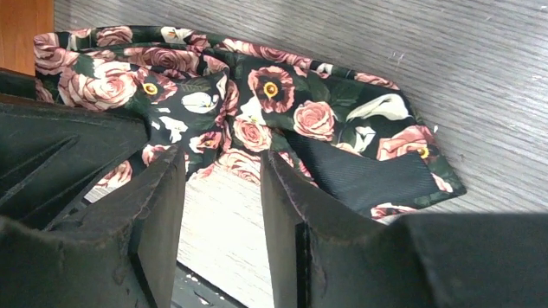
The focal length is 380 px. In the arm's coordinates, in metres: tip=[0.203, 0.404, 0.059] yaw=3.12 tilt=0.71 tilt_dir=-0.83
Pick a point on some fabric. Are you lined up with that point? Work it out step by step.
Fabric: pixel (235, 99)
Spot straight below the gripper: (259, 128)
Offset right in the picture ~ -0.012 m
Offset up in the picture ~ 0.013 m
Picture right, in the arm's axes = (cos(yaw), sin(yaw)) = (cos(3.12), sin(3.12)) = (-1.000, 0.022)
Picture up, in the arm's axes = (-sin(yaw), cos(yaw)) = (-0.022, -1.000)
Move = offset right * picture right + offset up * picture up = -0.012 * (-1.000, 0.022) + 0.013 * (-0.022, -1.000) = (0.012, -0.013) m
Target = tip + move = (0.203, 0.404) + (0.012, -0.013) = (0.215, 0.391) m
Distance to move = sqrt(0.012**2 + (-0.013)**2) = 0.018 m
Lined up (within 0.02 m)? 0.018 < 0.02, so yes
